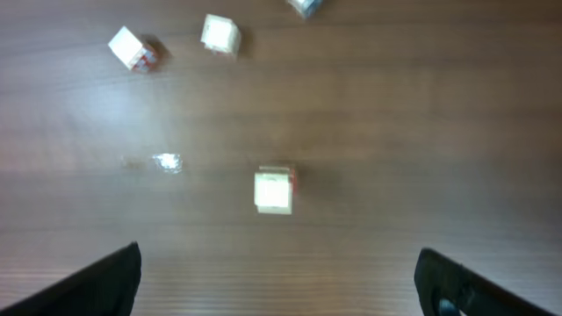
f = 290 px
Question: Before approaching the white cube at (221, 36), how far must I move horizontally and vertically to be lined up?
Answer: Move 6.3 cm left and 6.3 cm up.

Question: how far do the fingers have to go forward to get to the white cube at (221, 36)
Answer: 26.1 cm more.

